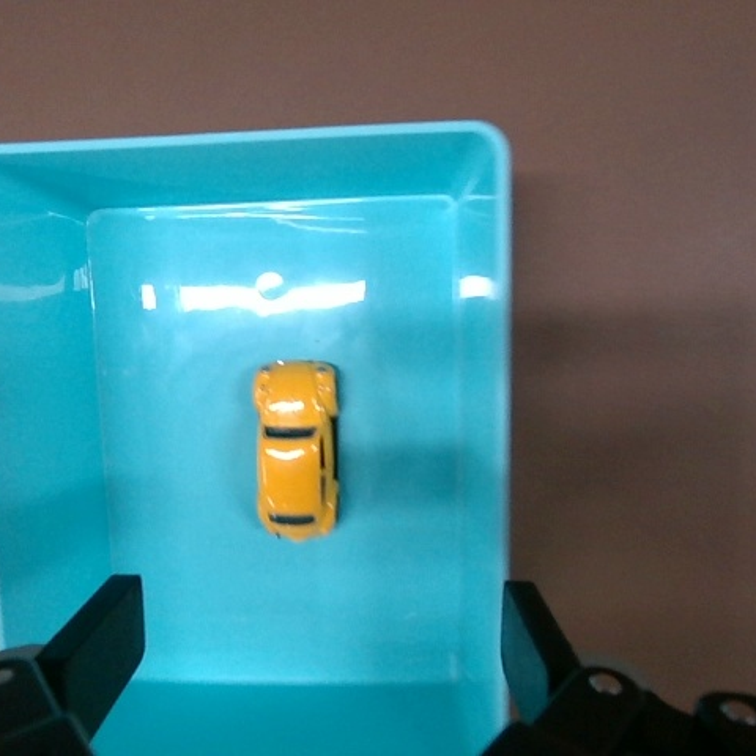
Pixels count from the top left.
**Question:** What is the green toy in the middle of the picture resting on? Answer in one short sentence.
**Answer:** The toy is yellow-orange, not green, and it rests on the bottom of a blue bin.

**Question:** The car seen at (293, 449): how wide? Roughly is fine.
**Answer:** 44 millimetres.

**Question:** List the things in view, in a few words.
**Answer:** Toy car, blue bin, black gripper fingers, brown surface

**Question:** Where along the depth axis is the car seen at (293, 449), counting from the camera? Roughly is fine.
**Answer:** 337 millimetres.

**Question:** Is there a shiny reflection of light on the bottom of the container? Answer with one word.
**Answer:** Yes

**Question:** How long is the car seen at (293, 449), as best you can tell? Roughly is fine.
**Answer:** 104 millimetres.

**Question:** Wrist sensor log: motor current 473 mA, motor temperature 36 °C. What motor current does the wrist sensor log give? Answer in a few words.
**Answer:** 473 mA

